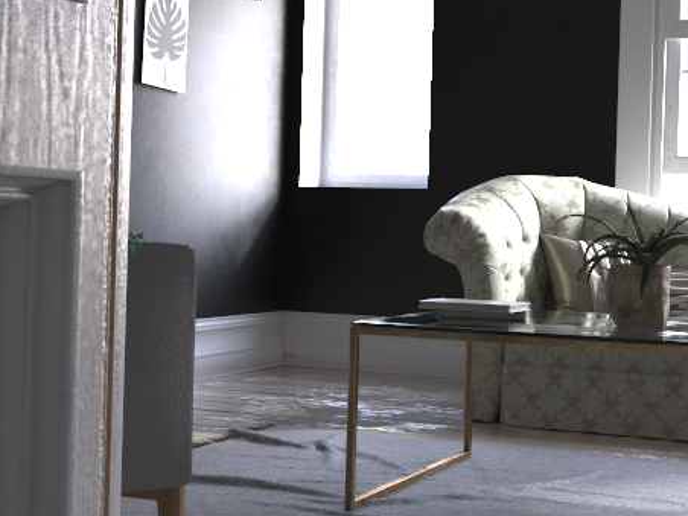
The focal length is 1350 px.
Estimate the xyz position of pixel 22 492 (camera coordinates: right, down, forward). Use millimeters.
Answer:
(-288, 210, 1223)

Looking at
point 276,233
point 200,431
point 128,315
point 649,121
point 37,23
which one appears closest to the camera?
point 37,23

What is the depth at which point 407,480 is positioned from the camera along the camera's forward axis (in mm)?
4416

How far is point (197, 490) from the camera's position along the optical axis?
4.26 metres

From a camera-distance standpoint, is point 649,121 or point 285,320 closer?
point 649,121

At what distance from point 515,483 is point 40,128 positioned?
3524 millimetres

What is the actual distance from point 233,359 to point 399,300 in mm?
1038

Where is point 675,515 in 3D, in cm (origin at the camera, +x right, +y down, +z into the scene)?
(100, 78, 405)

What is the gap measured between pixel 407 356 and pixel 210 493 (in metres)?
3.71

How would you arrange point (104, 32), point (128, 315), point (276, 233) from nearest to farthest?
point (104, 32) → point (128, 315) → point (276, 233)

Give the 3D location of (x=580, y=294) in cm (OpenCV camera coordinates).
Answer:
(110, 17, 623)

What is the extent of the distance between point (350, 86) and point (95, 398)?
719cm

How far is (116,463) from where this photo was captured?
1335 millimetres

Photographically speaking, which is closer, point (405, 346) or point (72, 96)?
point (72, 96)

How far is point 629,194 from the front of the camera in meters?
6.75

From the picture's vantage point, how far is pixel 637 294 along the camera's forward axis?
3990mm

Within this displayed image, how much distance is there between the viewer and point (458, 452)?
16.2 feet

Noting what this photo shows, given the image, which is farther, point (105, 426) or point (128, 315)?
point (128, 315)

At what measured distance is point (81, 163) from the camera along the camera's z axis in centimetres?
125

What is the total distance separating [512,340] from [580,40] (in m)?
3.99

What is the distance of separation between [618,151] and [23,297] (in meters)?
6.27

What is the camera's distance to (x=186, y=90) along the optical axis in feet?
23.3

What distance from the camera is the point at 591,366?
5756mm
